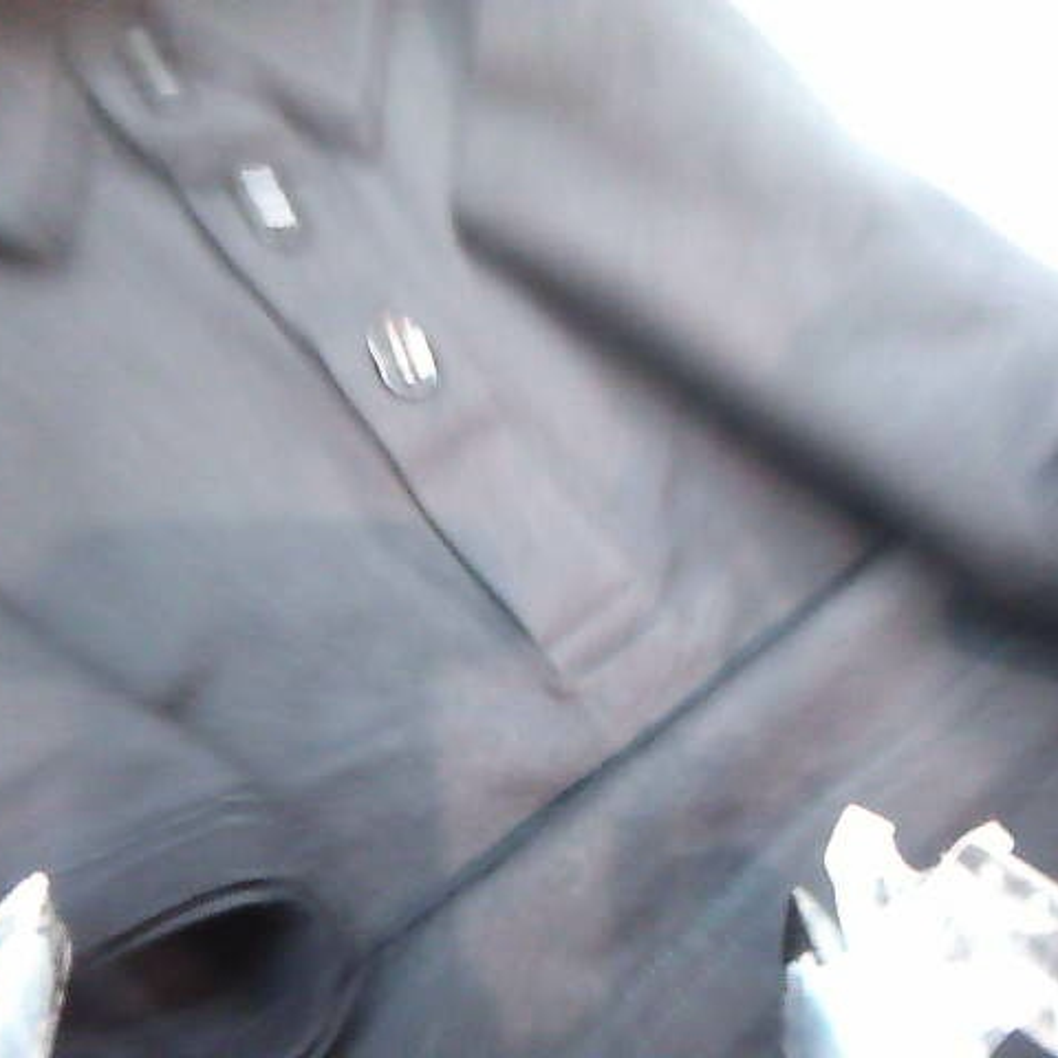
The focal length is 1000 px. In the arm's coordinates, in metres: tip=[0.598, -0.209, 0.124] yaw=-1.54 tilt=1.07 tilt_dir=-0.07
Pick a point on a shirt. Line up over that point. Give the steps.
Shirt: at (342, 574)
Going straight down, the gripper lands at: (363, 1013)
Gap right in the image: about -0.012 m
Gap up in the image: about 0.068 m
Image right, in the arm's axes = (cos(yaw), sin(yaw)) = (cos(-1.54), sin(-1.54)) = (0.031, -1.000)
Image up, in the arm's axes = (-sin(yaw), cos(yaw)) = (1.000, 0.031)
Move = gap right * image right + gap up * image up = -0.012 * (0.031, -1.000) + 0.068 * (1.000, 0.031) = (0.068, 0.014) m
Target = tip + move = (0.598, -0.209) + (0.068, 0.014) = (0.666, -0.195) m
Distance to move = sqrt(0.068^2 + 0.014^2) = 0.069 m
Lined up already (within 0.02 m)? 0.069 >= 0.02, so no
